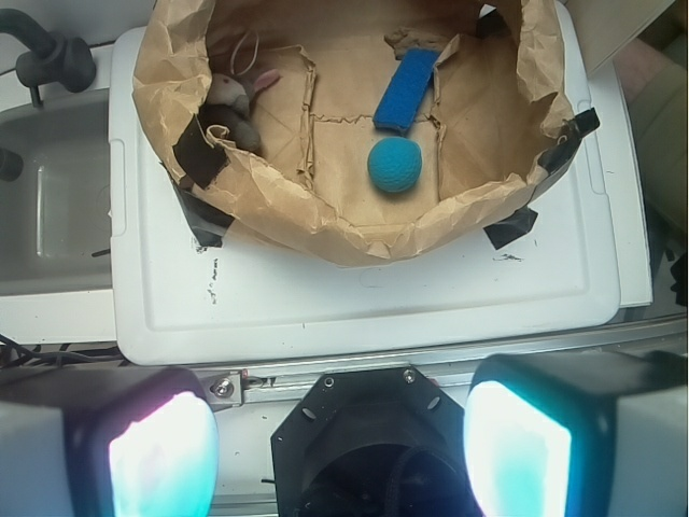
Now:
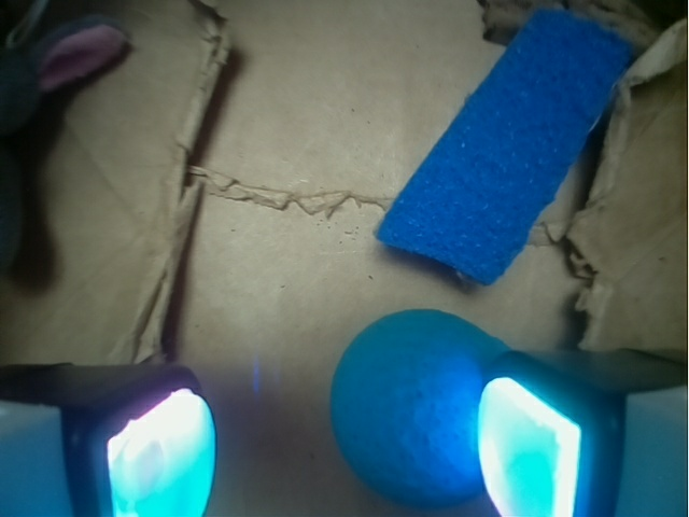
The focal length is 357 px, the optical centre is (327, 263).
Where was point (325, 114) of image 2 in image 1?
[349, 91]
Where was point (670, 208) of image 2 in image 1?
[465, 101]
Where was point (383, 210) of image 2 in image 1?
[372, 117]
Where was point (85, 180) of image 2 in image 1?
[271, 122]
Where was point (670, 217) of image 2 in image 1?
[466, 103]
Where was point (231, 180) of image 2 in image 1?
[322, 115]
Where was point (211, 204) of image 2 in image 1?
[316, 123]
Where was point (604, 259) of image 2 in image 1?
[444, 120]
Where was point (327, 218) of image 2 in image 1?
[355, 123]
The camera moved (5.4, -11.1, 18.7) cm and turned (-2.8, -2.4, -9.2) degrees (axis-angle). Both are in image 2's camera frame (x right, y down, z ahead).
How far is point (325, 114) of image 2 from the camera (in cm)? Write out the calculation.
Match in image 1: (349, 91)
Lens distortion: small
With the camera's turn undone = (349, 91) rotated by (2.8, 2.4, 9.2) degrees = (394, 75)
Disparity in x = 394 - 325 = 69 px
Pixels from centre = 394 - 327 = 67 px
Depth = (focal length * move right - pixels from centre * move ahead) / disparity = (357 * 5.4 - 67 * 18.7) / 69 = (1927.8 - 1252.9) / 69 = 674.9 / 69 = 9.8 cm
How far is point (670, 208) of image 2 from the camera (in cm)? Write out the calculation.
Match in image 1: (465, 101)
Lens distortion: too large to triangulate
Estimated depth ≈ 8.5 cm
